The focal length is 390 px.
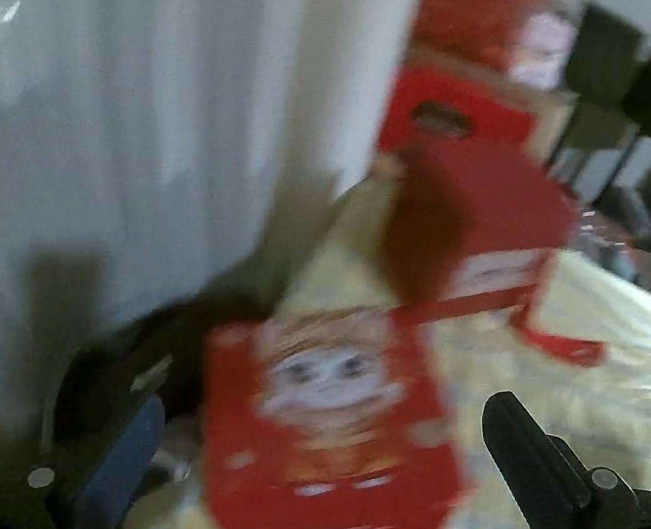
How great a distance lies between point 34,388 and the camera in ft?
1.119

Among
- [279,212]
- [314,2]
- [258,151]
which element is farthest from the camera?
[279,212]

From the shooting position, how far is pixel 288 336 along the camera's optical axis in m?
0.267

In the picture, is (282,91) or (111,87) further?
(282,91)

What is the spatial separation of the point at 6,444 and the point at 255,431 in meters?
0.361

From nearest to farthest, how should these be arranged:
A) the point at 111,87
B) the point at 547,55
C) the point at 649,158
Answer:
1. the point at 111,87
2. the point at 547,55
3. the point at 649,158

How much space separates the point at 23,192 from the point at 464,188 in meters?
0.347

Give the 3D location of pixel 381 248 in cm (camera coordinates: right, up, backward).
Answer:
(5.1, 1.5, -36.0)

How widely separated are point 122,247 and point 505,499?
1.472 feet

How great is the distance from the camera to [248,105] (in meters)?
0.387

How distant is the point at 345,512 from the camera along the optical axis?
7.25 inches

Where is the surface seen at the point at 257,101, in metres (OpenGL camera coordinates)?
(-0.072, 0.173, -0.388)

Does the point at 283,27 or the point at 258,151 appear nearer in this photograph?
the point at 283,27

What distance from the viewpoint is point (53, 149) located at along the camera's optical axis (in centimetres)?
26.6

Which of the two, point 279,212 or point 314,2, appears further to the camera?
point 279,212

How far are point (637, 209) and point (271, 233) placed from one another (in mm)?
1066

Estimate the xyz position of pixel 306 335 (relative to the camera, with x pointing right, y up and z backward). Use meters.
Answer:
(-0.013, -0.048, -0.268)

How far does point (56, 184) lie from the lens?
289 mm

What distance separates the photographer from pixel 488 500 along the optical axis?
0.216 metres

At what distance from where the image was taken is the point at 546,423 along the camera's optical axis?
0.262 metres

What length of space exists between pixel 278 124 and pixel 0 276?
13.30 inches

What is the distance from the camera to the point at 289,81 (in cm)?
38.3

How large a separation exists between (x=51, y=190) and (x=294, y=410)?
0.282 meters
